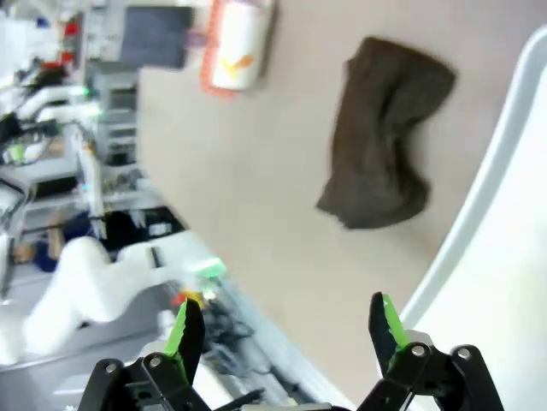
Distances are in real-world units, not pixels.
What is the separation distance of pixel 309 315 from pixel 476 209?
255mm

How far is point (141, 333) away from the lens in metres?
3.160

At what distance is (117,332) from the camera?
3.014 m

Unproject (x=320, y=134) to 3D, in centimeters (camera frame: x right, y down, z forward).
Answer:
(4.9, -7.9, 31.7)

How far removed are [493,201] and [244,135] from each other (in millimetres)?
316

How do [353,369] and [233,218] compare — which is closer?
[353,369]

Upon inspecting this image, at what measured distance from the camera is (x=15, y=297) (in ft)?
8.231

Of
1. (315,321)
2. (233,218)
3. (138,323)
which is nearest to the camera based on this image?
(315,321)

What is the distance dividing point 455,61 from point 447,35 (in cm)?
2.3

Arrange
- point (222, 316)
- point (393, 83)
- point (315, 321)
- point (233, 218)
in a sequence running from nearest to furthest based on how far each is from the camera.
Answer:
point (393, 83) → point (315, 321) → point (233, 218) → point (222, 316)

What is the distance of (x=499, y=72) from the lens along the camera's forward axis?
0.559 feet

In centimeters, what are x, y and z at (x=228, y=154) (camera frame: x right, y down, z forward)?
(-6.6, -8.3, 45.3)

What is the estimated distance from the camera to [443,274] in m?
0.225

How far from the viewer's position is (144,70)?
659 mm

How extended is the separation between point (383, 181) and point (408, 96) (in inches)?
2.86

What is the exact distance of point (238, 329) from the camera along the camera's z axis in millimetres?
808

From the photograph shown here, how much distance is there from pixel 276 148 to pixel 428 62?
209 millimetres

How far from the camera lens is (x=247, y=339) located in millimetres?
792

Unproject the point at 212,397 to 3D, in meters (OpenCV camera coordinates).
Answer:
(-0.191, 0.585, 0.847)

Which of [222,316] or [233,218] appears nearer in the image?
[233,218]

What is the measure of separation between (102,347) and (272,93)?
11.315 feet

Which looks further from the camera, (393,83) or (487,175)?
(393,83)

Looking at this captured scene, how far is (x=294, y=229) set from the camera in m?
0.378
